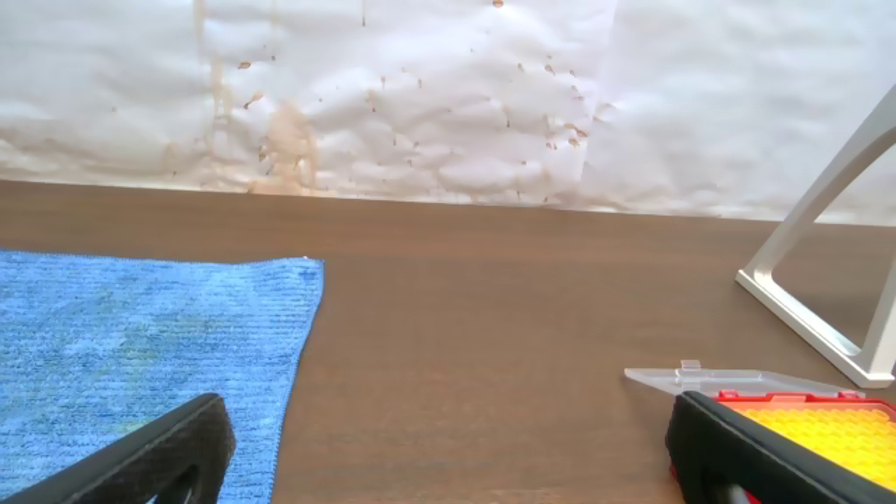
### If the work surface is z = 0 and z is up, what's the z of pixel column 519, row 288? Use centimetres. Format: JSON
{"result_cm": 0.0}

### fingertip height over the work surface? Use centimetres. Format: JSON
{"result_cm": 17.0}

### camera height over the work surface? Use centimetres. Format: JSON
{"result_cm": 24.9}

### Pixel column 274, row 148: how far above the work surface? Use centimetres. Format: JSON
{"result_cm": 6.0}

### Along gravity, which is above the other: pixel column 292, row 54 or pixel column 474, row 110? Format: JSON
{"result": "pixel column 292, row 54"}

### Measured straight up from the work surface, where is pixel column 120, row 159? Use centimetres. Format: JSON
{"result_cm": 3.6}

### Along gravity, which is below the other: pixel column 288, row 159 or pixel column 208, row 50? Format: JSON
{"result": "pixel column 288, row 159"}

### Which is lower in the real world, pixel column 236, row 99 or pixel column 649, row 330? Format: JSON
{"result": "pixel column 649, row 330"}

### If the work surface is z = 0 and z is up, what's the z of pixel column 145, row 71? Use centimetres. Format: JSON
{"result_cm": 14.2}

